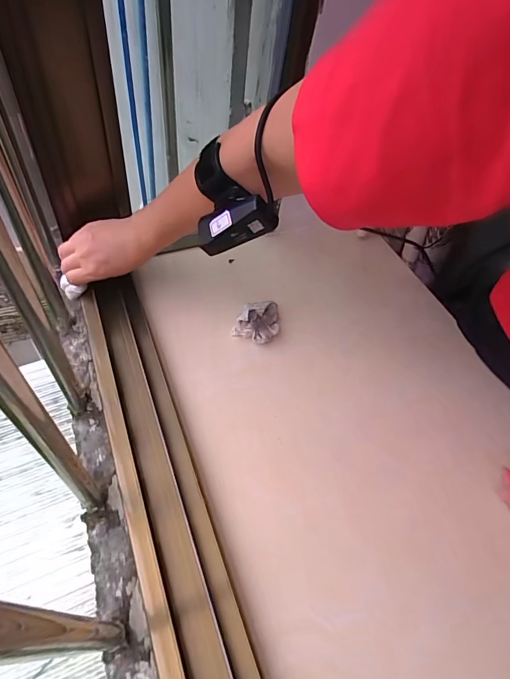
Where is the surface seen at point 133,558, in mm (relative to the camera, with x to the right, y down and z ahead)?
(-111, 200, 365)

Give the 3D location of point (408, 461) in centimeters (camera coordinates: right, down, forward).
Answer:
(17.8, 14.1, 45.7)

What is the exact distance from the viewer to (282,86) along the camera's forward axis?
481mm

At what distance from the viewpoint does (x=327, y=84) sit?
0.219m

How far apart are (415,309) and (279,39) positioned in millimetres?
412

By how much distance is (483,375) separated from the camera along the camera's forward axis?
0.519m

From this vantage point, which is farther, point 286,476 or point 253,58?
point 253,58

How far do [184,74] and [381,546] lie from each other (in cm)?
92.5

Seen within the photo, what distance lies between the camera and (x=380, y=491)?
43.6cm

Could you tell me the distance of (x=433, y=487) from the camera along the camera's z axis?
43.6 centimetres

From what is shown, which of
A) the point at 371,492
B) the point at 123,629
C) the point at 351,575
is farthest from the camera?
the point at 371,492

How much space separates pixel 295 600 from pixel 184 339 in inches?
11.68

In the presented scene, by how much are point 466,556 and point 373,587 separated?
0.101m

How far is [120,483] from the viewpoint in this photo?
1.316ft

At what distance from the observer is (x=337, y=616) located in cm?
35.3

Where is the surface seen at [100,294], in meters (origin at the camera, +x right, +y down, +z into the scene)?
(-0.194, -0.057, 0.485)

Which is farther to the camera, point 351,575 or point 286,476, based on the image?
point 286,476

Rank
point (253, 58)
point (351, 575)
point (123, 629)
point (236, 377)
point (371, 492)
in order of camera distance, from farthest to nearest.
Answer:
point (253, 58)
point (236, 377)
point (371, 492)
point (351, 575)
point (123, 629)

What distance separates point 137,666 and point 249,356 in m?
0.311

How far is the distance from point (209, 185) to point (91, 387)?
0.270 meters

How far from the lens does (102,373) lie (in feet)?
1.512

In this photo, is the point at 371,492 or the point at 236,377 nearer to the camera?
the point at 371,492

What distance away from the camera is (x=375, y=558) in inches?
15.40
